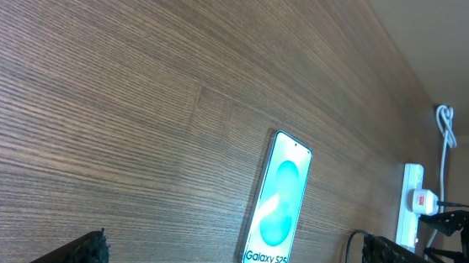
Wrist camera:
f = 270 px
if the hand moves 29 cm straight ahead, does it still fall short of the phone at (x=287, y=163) no
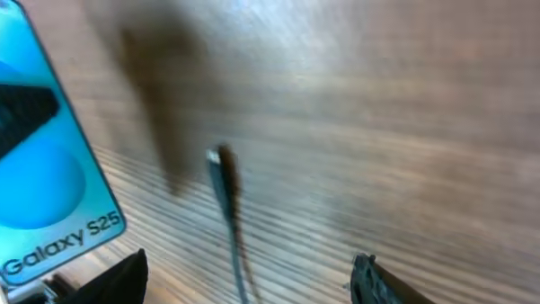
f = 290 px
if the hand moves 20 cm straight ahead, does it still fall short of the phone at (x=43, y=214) no
